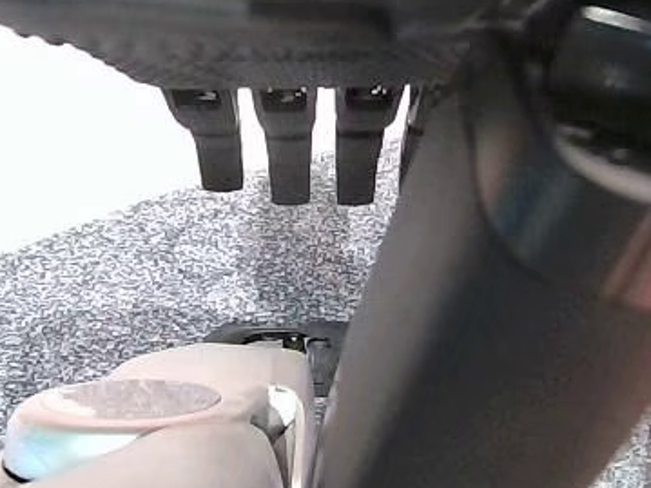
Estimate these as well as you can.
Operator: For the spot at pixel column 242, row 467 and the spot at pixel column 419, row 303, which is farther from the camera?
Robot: spot at pixel column 242, row 467
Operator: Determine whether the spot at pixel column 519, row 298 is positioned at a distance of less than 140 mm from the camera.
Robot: yes
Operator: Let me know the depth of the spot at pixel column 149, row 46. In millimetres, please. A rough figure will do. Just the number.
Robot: 79
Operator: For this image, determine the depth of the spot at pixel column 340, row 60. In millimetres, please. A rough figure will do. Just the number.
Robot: 77
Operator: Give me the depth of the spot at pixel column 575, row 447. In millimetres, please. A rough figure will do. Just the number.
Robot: 94
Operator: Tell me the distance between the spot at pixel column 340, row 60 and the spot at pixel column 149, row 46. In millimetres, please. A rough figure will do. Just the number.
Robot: 28
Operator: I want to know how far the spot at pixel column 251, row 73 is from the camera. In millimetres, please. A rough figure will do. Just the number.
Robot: 82
